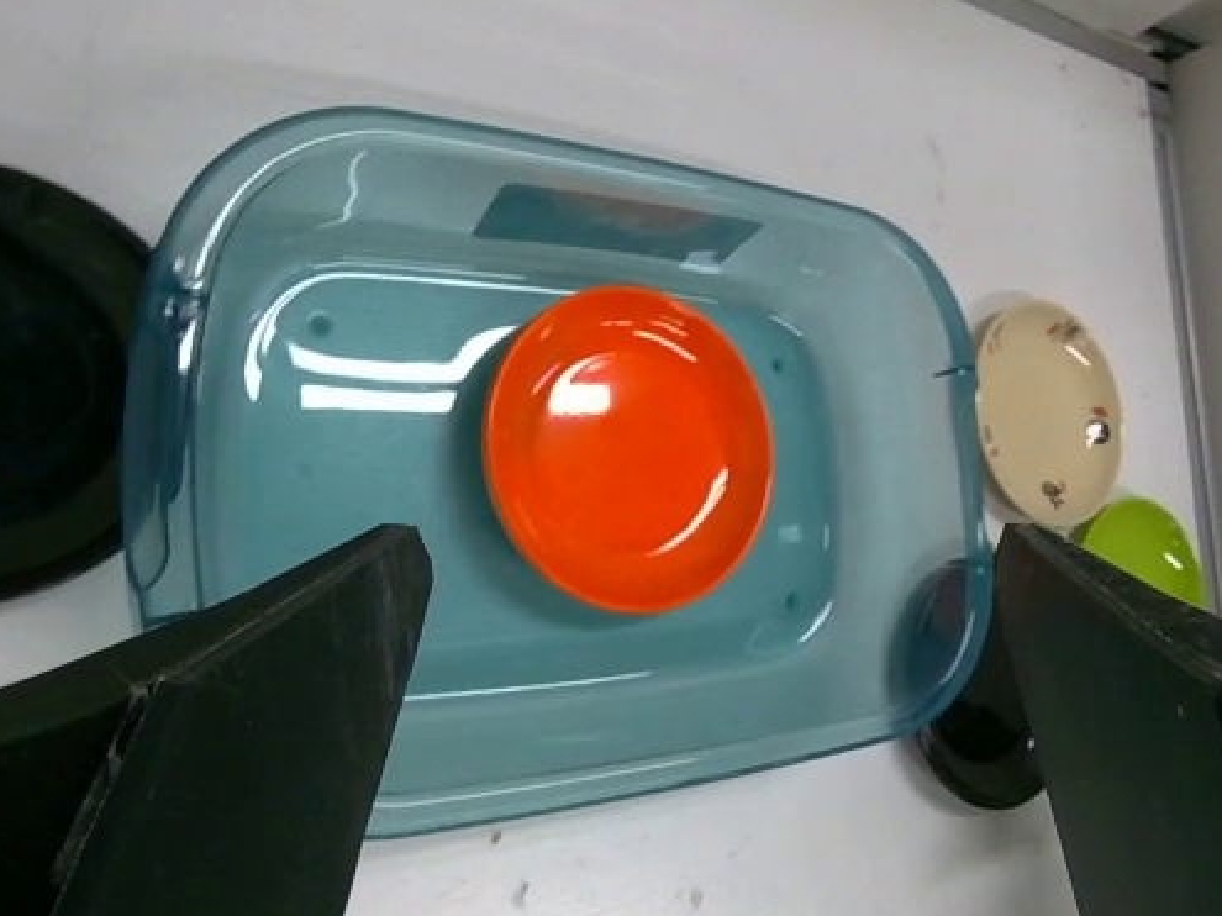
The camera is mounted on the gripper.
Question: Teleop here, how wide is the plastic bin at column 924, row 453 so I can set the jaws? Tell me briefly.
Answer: To fit around the plastic bin at column 924, row 453, the fingers should spread 25.1 centimetres.

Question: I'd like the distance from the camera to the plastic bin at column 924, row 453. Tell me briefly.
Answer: The plastic bin at column 924, row 453 has a depth from the camera of 50.7 centimetres.

